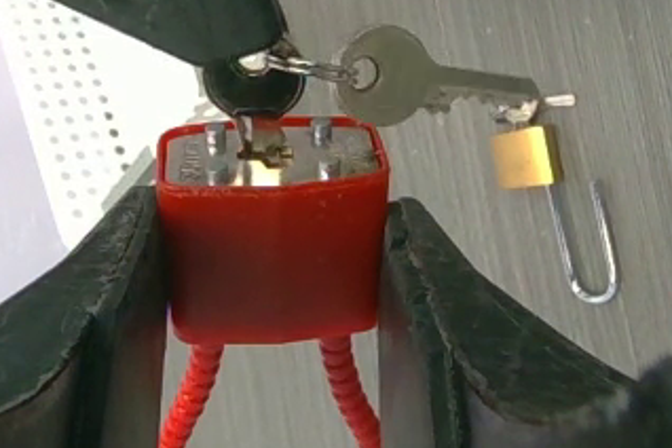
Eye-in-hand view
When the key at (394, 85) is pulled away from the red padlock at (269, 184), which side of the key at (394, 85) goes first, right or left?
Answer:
right
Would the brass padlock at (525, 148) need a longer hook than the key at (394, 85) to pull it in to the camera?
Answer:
yes
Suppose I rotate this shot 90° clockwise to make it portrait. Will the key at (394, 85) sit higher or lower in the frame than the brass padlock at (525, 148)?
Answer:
higher
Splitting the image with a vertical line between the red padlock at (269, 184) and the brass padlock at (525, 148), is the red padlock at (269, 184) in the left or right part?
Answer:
left
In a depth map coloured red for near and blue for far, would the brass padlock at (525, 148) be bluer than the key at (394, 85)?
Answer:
yes
